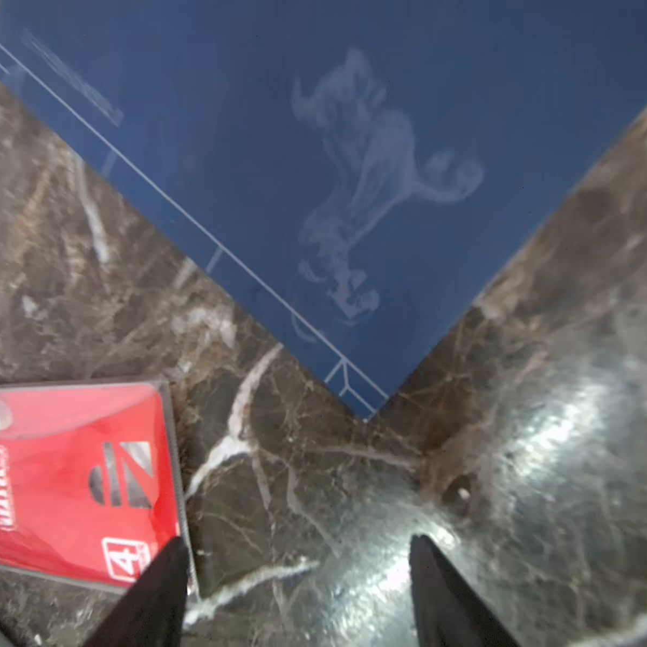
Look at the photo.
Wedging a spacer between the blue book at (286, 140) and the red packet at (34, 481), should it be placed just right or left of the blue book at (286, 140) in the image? left
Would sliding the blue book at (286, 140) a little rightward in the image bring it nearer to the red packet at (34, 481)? no
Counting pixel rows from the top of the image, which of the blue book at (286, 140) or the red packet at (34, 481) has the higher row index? the red packet
